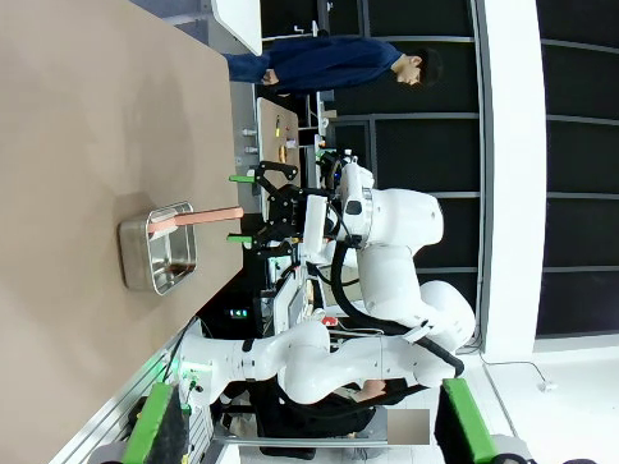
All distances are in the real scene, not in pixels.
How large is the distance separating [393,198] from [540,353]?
14.350ft

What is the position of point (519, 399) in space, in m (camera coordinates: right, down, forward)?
(1.826, 1.419, 3.544)

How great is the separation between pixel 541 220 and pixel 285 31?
3016 millimetres

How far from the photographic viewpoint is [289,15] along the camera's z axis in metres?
4.193

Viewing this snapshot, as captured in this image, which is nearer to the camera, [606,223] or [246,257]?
[246,257]

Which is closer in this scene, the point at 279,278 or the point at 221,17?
the point at 221,17

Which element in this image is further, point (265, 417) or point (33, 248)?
point (265, 417)

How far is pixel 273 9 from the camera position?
4.206 metres

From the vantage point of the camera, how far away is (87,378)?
53.0 cm

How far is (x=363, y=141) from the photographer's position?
4.343 meters

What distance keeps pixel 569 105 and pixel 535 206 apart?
1014 millimetres

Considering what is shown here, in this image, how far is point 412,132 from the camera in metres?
4.255

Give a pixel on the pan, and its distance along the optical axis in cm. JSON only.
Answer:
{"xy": [141, 257], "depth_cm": 63.7}

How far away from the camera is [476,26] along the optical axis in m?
3.840

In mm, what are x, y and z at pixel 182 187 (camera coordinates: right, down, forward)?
(-251, -90, 893)

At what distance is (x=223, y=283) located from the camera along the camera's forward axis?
1112 millimetres

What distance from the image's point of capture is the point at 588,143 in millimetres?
3770

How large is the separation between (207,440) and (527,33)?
13.199 ft
